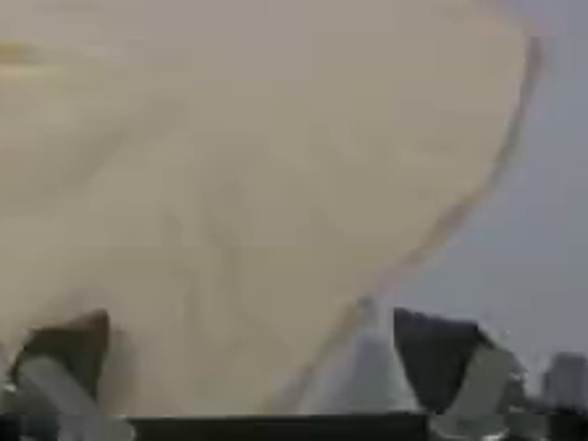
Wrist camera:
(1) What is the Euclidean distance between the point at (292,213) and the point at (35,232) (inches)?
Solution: 3.2
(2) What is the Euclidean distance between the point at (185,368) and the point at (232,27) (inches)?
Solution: 8.1
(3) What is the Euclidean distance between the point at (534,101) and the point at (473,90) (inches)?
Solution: 1.0
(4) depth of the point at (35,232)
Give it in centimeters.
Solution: 26.4
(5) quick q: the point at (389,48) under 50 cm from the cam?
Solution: Yes
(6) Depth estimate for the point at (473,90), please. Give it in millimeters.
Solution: 366
